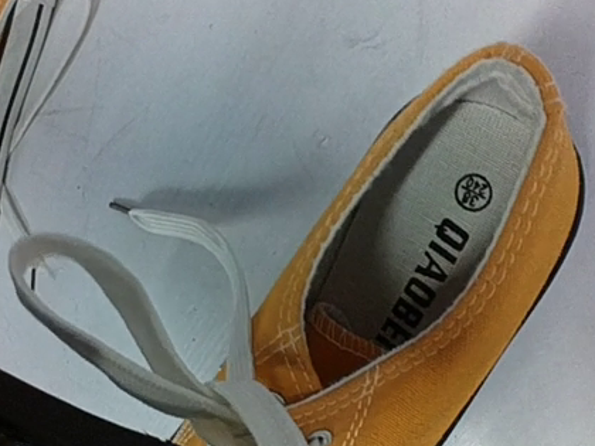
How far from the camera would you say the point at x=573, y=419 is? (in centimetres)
13.9
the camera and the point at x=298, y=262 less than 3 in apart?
no
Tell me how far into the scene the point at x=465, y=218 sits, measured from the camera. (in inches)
5.5
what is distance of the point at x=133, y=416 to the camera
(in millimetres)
225
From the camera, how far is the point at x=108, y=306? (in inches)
9.1
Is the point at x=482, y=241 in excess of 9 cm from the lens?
yes
